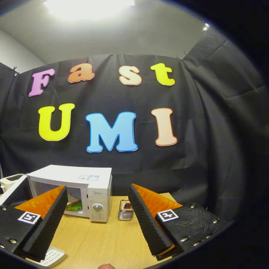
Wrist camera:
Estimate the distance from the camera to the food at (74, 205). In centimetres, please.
44.4
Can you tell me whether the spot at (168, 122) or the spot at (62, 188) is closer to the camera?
spot at (62, 188)
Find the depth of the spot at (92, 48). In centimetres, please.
163.8
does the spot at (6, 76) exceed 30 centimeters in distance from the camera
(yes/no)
Yes.
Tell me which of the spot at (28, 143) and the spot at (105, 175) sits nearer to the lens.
spot at (105, 175)
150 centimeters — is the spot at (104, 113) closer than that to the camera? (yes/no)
Yes.
